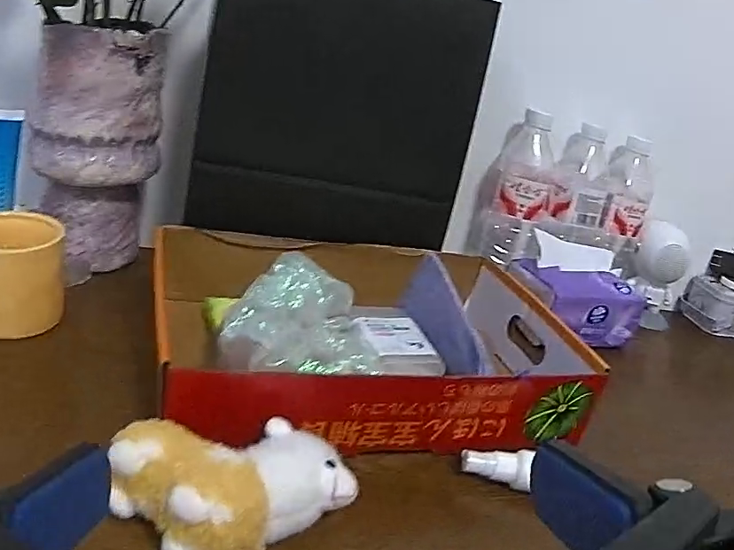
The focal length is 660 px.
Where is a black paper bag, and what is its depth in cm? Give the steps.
Location: (339, 96)
Opposite edges: (204, 82), (470, 133)
Size in pixels = √((470 - 204)² + (133 - 82)²) = 271 px
Physical size ≈ 24.9 cm
Distance from the camera = focal length × physical size / size in pixels = 660 × 24.9 / 271 = 60.6 cm
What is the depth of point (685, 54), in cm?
71.4
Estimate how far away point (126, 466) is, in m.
0.33
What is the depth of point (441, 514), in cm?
39.9
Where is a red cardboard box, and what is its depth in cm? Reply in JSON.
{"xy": [542, 392], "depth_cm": 45.2}
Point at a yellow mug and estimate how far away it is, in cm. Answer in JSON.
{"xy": [0, 272], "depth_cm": 46.1}
